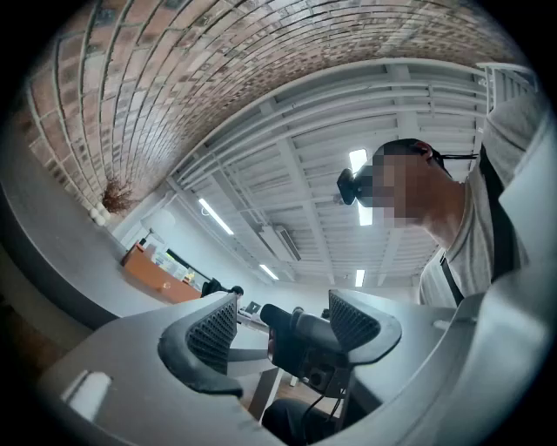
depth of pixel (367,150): 153 centimeters.
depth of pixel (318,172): 206 centimeters.
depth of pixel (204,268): 390 centimeters.
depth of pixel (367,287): 364 centimeters.
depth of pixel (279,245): 348 centimeters.
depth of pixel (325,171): 201 centimeters.
